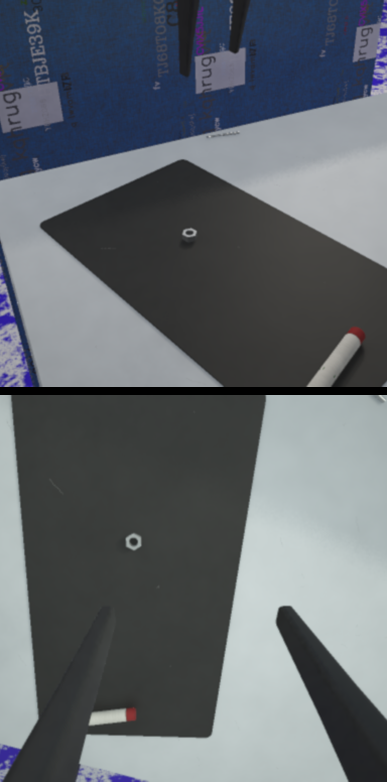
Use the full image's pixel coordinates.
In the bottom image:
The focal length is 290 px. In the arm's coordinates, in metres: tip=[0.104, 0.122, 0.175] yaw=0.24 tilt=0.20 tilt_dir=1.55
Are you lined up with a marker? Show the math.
Marker: at (113, 716)
Where the gripper would land: (172, 538)
Offset right in the picture ≈ -0.083 m
Offset up in the picture ≈ -0.239 m
Picture right, in the arm's axes = (cos(yaw), sin(yaw)) = (cos(0.24), sin(0.24)) = (0.971, 0.238)
Picture up, in the arm's axes = (-sin(yaw), cos(yaw)) = (-0.238, 0.971)
Move = offset right × picture right + offset up × picture up = -0.083 × (0.971, 0.238) + (-0.239) × (-0.238, 0.971) = (-0.024, -0.252) m
New position = tip + move = (0.104, 0.122) + (-0.024, -0.252) = (0.080, -0.130) m
Length of the move = √((-0.024)² + (-0.252)²) = 0.253 m
Lined up (within 0.02 m)? 0.253 ≥ 0.02, so no
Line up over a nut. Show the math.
Nut: at (133, 546)
Where the gripper would land: (172, 538)
Offset right in the picture ≈ -0.045 m
Offset up in the picture ≈ -0.008 m
Picture right, in the arm's axes = (cos(yaw), sin(yaw)) = (cos(0.24), sin(0.24)) = (0.971, 0.238)
Picture up, in the arm's axes = (-sin(yaw), cos(yaw)) = (-0.238, 0.971)
Move = offset right × picture right + offset up × picture up = -0.045 × (0.971, 0.238) + (-0.008) × (-0.238, 0.971) = (-0.042, -0.018) m
New position = tip + move = (0.104, 0.122) + (-0.042, -0.018) = (0.062, 0.104) m
Length of the move = √((-0.042)² + (-0.018)²) = 0.046 m
Lined up to begin with (within 0.02 m)? 0.046 ≥ 0.02, so no
